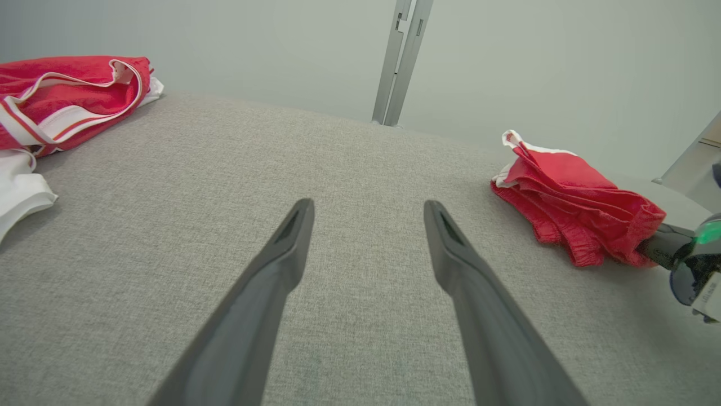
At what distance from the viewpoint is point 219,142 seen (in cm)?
30.1

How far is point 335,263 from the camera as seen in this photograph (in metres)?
0.20

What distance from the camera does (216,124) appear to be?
0.33 m

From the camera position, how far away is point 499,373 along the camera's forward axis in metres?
0.05

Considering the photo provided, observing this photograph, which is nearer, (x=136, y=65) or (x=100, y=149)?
(x=100, y=149)

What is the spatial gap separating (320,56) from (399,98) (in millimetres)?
228

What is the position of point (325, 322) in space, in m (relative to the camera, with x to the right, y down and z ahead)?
(-0.022, 0.081, 0.171)

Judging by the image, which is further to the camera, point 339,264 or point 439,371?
point 339,264

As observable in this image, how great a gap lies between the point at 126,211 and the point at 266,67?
0.59 metres

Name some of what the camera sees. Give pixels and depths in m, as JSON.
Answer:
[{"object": "garment", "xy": [569, 225], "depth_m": 0.250}]

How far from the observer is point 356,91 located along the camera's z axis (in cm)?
72.3

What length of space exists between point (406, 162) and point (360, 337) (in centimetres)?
22.0

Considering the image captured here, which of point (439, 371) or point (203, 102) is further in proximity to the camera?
point (203, 102)

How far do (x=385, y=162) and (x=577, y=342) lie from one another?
0.23 m

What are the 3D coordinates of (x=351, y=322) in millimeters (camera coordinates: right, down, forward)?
(-5, 83, 174)

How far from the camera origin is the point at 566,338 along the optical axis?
0.624 feet

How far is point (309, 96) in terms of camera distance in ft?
2.40

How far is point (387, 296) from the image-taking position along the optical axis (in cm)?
19.1
